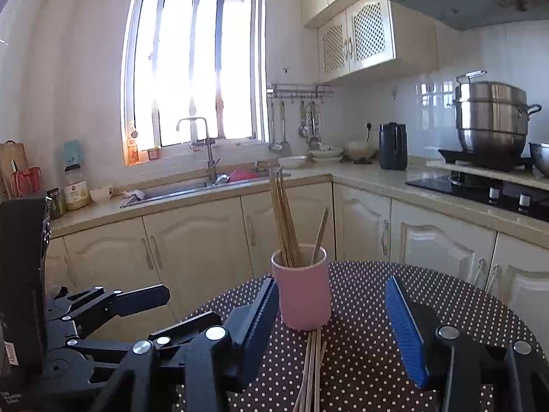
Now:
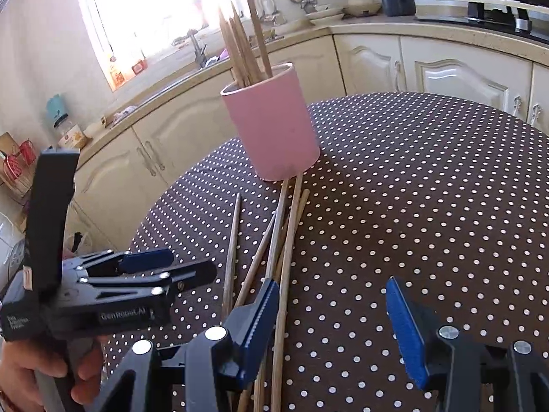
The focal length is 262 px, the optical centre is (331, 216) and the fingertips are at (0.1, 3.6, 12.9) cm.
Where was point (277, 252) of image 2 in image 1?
[309, 384]
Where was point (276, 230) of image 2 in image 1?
[306, 369]
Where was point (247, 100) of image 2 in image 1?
[291, 275]
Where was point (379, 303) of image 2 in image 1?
out of view
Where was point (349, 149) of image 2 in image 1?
[352, 313]
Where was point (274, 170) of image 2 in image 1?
[300, 323]
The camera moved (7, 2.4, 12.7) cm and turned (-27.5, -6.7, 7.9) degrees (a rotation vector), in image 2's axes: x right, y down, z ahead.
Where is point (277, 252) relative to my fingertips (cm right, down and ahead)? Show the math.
Same point in image 1: (309, 384)
Lens distortion: significant, but it mostly cancels in the depth
With the camera's turn undone = (309, 384) rotated by (27.5, 6.7, -7.9) degrees = (353, 239)
Disparity in x = 353 - 277 = 76 px
Pixels from centre = 353 - 331 = 22 px
Depth = (focal length * move right - pixels from centre * move ahead) / disparity = (262 * 7 - 22 * 12.7) / 76 = (1834 - 279.4) / 76 = 1554.6 / 76 = 20.5 cm
Right of the camera ≈ -4.4 cm
Down from the camera ≈ 2.8 cm
Offset = (right, down, depth) - fingertips = (-4.4, 2.8, 20.5) - (0.1, 3.6, 12.9) = (-4.5, -0.8, 7.6) cm
Between the fingers? no
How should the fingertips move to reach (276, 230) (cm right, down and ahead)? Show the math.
Same point in image 1: (306, 369)
Lens distortion: significant, but it mostly cancels in the depth
With the camera's turn undone = (306, 369) rotated by (27.5, 6.7, -7.9) degrees = (349, 229)
Disparity in x = 349 - 276 = 73 px
Pixels from centre = 349 - 331 = 18 px
Depth = (focal length * move right - pixels from centre * move ahead) / disparity = (262 * 7 - 18 * 12.7) / 73 = (1834 - 228.6) / 73 = 1605.4 / 73 = 22.0 cm
Right of the camera = (x - centre x) * depth / focal length = (276 - 331) * 22.0 / 262 = -4.6 cm
Down from the camera = (y - centre y) * depth / focal length = (230 - 216) * 22.0 / 262 = 1.2 cm
Offset = (right, down, depth) - fingertips = (-4.6, 1.2, 22.0) - (0.1, 3.6, 12.9) = (-4.7, -2.4, 9.1) cm
Between the fingers? no
